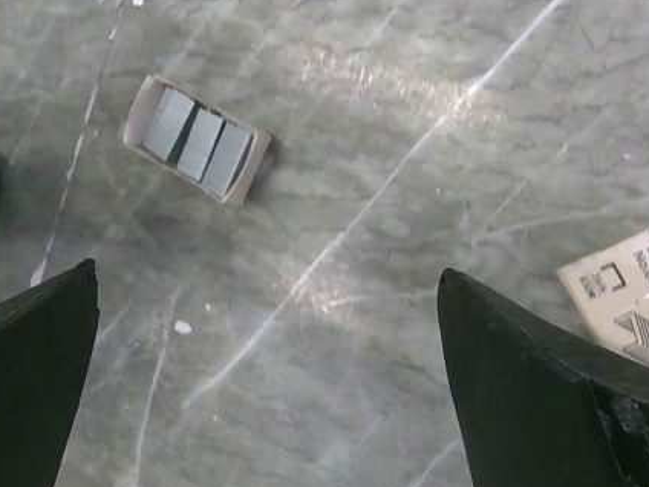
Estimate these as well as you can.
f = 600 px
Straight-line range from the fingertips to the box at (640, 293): 10 cm.
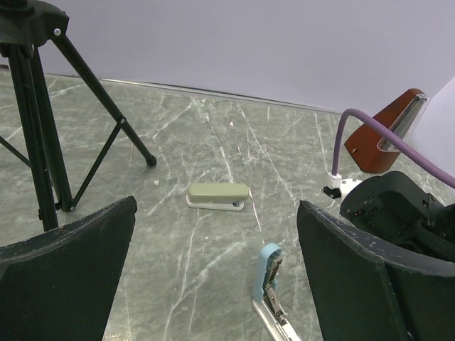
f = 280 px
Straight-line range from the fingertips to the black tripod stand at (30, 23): 20 cm.
